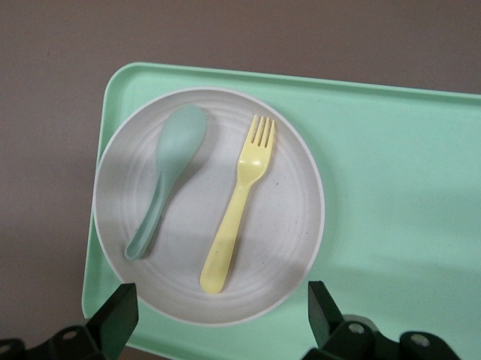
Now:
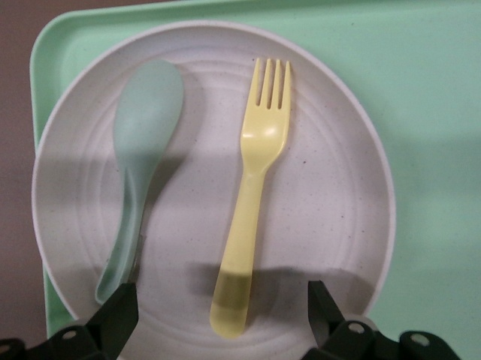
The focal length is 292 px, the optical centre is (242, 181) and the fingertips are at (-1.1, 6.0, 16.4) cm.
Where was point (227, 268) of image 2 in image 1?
[216, 246]
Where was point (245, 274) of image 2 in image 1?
[228, 252]
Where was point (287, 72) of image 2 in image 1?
[272, 125]
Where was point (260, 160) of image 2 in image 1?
[248, 178]
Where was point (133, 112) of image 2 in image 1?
[172, 136]
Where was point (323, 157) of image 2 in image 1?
[289, 182]
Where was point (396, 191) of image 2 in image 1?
[326, 210]
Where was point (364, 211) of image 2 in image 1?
[309, 220]
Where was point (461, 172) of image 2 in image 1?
[374, 205]
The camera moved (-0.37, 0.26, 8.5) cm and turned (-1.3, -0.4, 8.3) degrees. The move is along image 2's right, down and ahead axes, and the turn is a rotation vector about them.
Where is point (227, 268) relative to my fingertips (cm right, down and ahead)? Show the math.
Match in image 1: (216, 246)
Lens distortion: small
Corrected for the turn = (216, 246) rotated by (1.3, 0.4, -8.3) degrees = (227, 242)
Parallax in y = 242 - 268 = -26 px
Pixels from centre = 242 - 181 = 61 px
Depth = (focal length * move down - pixels from centre * move ahead) / parallax = (292 * 0.26 - 61 * 8.5) / (-26) = (75.92 - 518.5) / (-26) = -442.58 / (-26) = 17.0 cm
Right of the camera = (x - centre x) * depth / focal length = (227 - 242) * 17.0 / 292 = -0.9 cm
Down from the camera = (y - centre y) * depth / focal length = (268 - 181) * 17.0 / 292 = 5.1 cm
From the fingertips = (right, down, depth) - fingertips = (-0.9, 5.1, 17.0) - (-1.1, 6.0, 16.4) = (0.2, -0.9, 0.6) cm
Would the fingertips close on that exact spot? maybe
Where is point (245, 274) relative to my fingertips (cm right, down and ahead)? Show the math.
Match in image 1: (228, 252)
Lens distortion: small
Corrected for the turn = (228, 252) rotated by (1.3, 0.4, -8.3) degrees = (240, 246)
Parallax in y = 246 - 274 = -28 px
Pixels from centre = 246 - 181 = 65 px
Depth = (focal length * move down - pixels from centre * move ahead) / parallax = (292 * 0.26 - 65 * 8.5) / (-28) = (75.92 - 552.5) / (-28) = -476.58 / (-28) = 17.0 cm
Right of the camera = (x - centre x) * depth / focal length = (245 - 242) * 17.0 / 292 = 0.2 cm
Down from the camera = (y - centre y) * depth / focal length = (274 - 181) * 17.0 / 292 = 5.4 cm
From the fingertips = (right, down, depth) - fingertips = (0.2, 5.4, 17.0) - (-1.1, 6.0, 16.4) = (1.3, -0.6, 0.6) cm
Would the fingertips close on that exact spot? maybe
